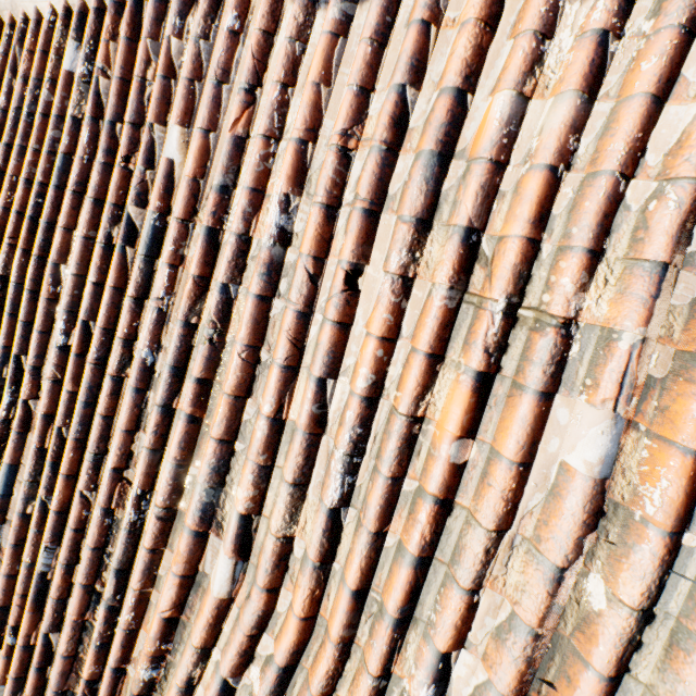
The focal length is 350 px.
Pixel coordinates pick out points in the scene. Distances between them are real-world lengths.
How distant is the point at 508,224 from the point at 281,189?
88cm

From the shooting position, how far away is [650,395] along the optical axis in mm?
946

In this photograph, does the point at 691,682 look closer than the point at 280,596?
Yes

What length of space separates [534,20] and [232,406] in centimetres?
170

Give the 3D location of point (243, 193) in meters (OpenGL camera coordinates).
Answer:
(-0.45, 0.66, -1.49)

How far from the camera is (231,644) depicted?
4.72 ft

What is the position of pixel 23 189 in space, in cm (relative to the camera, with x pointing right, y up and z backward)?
(-213, 104, -228)

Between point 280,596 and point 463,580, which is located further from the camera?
point 280,596

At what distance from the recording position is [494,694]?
40.3 inches

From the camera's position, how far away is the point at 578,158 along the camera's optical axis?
1039mm

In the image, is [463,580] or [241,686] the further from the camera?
[241,686]

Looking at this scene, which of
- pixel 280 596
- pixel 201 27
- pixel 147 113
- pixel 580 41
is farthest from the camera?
pixel 147 113

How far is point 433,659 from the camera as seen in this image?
1.10 metres

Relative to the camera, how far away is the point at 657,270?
90cm

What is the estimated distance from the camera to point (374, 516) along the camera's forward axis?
1.19 metres

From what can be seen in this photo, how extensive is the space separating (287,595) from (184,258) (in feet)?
5.10

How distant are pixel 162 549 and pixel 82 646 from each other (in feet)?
2.99

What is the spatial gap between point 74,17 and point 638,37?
2916mm

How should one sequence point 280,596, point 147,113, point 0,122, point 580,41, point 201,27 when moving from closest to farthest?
point 580,41 → point 280,596 → point 201,27 → point 147,113 → point 0,122

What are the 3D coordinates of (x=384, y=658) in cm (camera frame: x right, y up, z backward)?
(12, -104, -117)

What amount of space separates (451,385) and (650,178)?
79cm

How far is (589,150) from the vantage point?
103 cm

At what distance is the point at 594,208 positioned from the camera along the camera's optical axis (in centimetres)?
97
